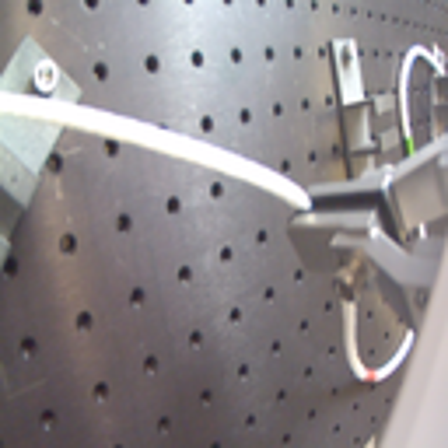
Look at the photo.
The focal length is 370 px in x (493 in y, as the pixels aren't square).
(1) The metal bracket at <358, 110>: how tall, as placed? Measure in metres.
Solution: 0.031 meters
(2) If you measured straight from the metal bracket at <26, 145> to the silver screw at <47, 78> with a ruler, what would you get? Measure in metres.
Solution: 0.021 meters
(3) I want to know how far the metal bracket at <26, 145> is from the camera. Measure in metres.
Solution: 0.122 meters
